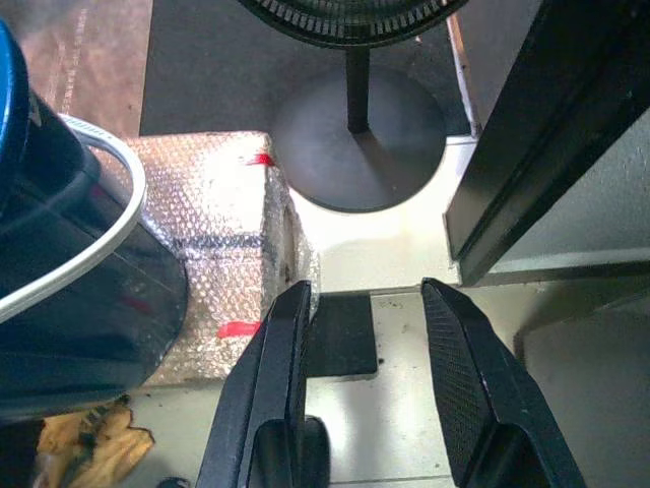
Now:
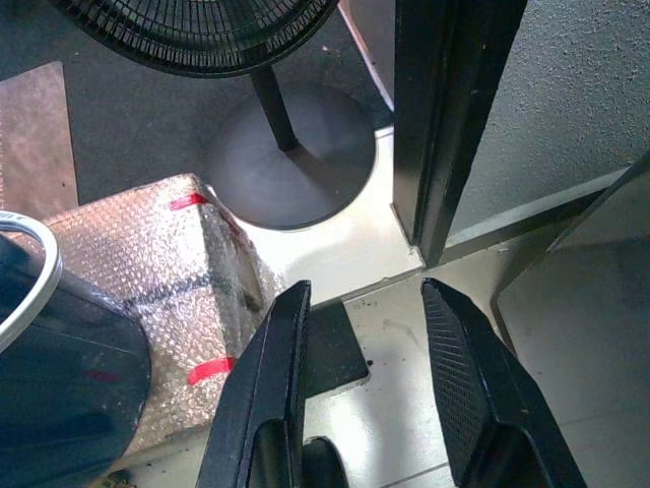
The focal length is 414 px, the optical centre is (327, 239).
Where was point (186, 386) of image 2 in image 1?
[215, 339]
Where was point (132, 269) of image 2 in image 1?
[188, 212]
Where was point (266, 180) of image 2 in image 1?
[327, 156]
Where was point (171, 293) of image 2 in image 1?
[220, 245]
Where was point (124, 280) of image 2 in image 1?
[178, 219]
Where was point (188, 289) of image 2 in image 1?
[238, 245]
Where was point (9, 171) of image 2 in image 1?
[81, 79]
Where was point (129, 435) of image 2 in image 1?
[151, 369]
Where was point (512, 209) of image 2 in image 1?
[568, 254]
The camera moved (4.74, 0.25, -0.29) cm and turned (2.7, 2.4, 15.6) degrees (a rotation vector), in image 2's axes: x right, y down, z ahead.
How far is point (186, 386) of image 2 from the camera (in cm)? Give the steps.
In image 1: (215, 339)
Lens distortion: small
Without the rotation = (215, 339) rotated by (-2.7, -2.4, -15.6) degrees = (229, 391)
Parallax in x = 229 - 186 = 43 px
Pixels from centre = 229 - 327 = -98 px
Depth = (focal length · move right - pixels from centre · move ahead) / parallax = (414 · 4.74 - (-98) · (-0.29)) / 43 = (1962.36 - 28.42) / 43 = 1933.94 / 43 = 45.0 cm
